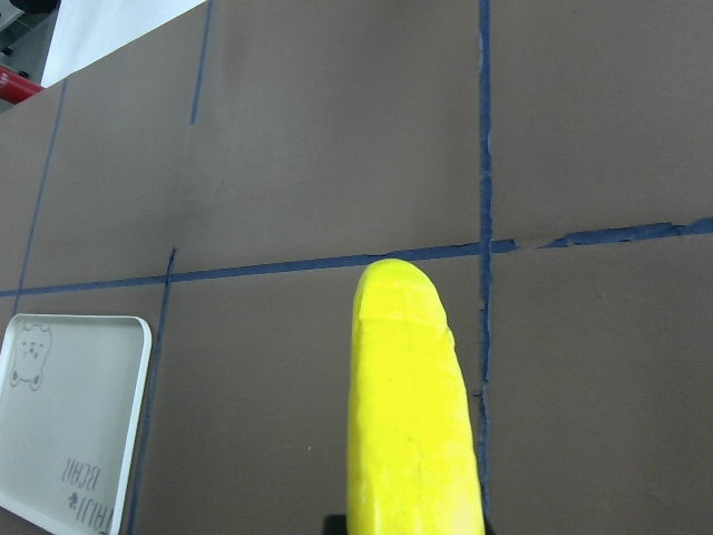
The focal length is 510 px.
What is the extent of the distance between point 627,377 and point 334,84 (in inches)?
15.38

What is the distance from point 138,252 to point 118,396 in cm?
18.4

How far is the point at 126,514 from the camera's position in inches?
22.52

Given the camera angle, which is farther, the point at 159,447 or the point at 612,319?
the point at 159,447

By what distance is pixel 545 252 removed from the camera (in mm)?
376

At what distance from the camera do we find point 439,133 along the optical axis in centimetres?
45.2

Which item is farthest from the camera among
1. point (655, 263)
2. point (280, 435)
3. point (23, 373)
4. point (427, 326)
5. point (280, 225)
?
point (23, 373)

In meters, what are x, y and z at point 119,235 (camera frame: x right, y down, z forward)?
(-0.330, -0.042, 0.715)

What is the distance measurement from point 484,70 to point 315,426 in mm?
342

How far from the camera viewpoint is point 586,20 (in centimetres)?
39.9

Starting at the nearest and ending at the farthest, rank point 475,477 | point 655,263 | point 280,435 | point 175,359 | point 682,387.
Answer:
point 475,477
point 682,387
point 655,263
point 280,435
point 175,359

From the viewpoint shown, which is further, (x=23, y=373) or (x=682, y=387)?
(x=23, y=373)

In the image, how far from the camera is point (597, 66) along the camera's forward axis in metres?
0.386

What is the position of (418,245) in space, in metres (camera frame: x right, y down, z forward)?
(0.051, -0.017, 0.438)

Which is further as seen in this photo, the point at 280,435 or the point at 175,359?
the point at 175,359

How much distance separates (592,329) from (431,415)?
0.848ft

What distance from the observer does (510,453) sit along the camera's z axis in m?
0.358

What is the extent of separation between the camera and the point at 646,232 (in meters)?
0.342

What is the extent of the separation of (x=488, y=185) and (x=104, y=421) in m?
0.536

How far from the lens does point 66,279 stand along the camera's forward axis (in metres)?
0.773

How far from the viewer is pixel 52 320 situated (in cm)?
76.3

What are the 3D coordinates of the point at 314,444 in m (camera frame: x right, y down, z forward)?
(-0.038, 0.156, 0.452)

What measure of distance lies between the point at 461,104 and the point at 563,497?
0.314m
